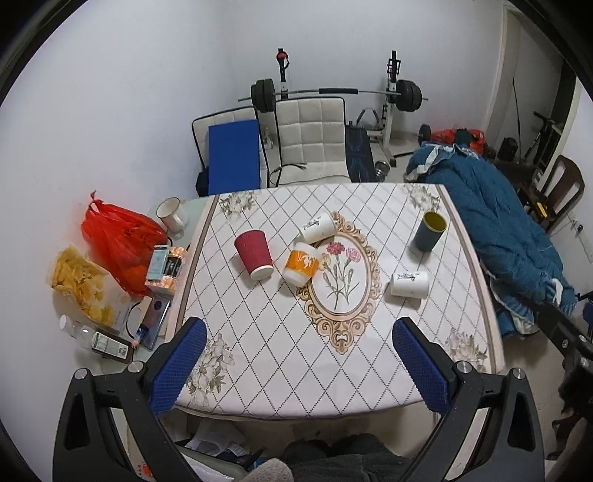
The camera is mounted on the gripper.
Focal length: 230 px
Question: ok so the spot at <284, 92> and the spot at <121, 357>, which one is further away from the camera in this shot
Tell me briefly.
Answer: The spot at <284, 92> sits farther back.

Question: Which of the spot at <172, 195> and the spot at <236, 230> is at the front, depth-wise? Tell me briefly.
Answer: The nearer one is the spot at <236, 230>.

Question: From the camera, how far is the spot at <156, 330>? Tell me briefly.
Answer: Roughly 51.3cm from the viewpoint.

